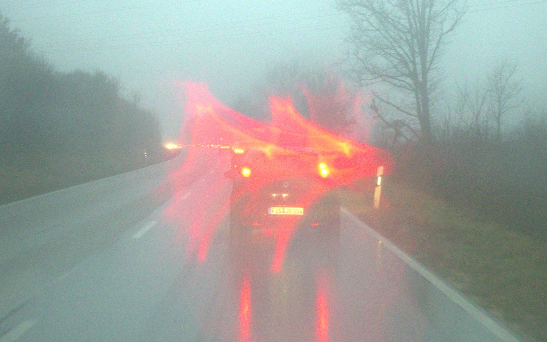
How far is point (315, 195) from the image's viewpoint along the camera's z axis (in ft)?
53.0

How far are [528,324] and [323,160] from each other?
6817 millimetres

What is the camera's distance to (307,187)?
16.2 meters

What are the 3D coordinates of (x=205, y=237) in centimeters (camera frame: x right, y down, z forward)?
(-97, 94, 1629)

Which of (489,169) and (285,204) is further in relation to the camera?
(489,169)

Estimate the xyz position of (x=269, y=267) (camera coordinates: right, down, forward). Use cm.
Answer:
(-5, 135, 1621)

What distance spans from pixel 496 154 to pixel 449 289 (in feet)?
59.0

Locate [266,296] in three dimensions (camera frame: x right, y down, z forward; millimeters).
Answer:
(-93, 1755, 16151)

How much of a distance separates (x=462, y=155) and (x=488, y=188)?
6672 mm

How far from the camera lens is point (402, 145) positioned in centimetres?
2522

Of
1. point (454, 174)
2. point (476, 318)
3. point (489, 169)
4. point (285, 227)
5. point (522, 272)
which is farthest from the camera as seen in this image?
point (454, 174)

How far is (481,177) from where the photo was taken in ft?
94.7

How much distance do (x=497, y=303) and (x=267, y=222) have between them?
5.96m

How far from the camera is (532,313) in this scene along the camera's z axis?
33.7 ft

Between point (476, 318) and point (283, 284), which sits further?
point (283, 284)

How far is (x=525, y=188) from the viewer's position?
26.4 metres

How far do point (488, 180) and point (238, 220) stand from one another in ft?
45.7

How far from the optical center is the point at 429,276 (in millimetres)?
13510

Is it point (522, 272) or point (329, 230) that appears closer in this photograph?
point (522, 272)

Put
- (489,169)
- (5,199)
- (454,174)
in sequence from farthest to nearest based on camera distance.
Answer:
(454,174) → (489,169) → (5,199)

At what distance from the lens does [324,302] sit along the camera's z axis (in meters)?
16.1

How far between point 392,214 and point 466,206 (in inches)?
185

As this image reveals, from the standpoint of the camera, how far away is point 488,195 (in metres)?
28.7
